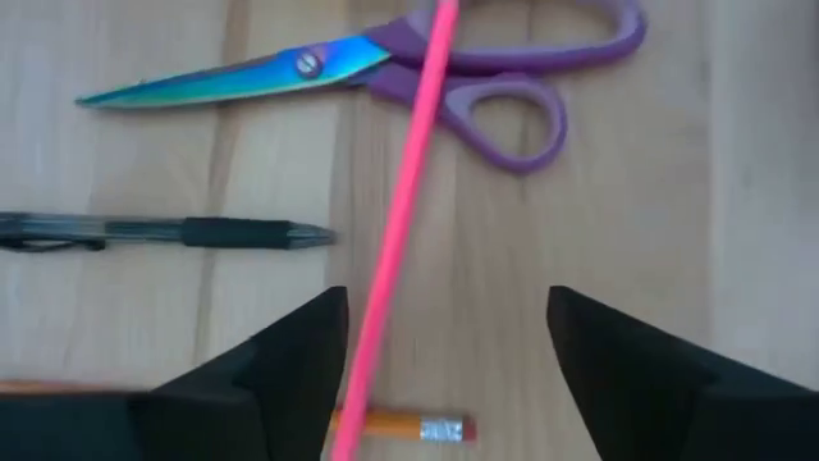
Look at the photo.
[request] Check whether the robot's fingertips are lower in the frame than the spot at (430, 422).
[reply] No.
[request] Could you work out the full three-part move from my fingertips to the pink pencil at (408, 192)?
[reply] 0.012 m left / 0.020 m up / 0.044 m forward.
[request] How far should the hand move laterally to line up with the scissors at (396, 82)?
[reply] 0.016 m left.
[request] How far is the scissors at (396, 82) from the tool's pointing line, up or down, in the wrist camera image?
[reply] 0.056 m up.
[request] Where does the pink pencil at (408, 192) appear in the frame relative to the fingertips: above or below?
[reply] Above.
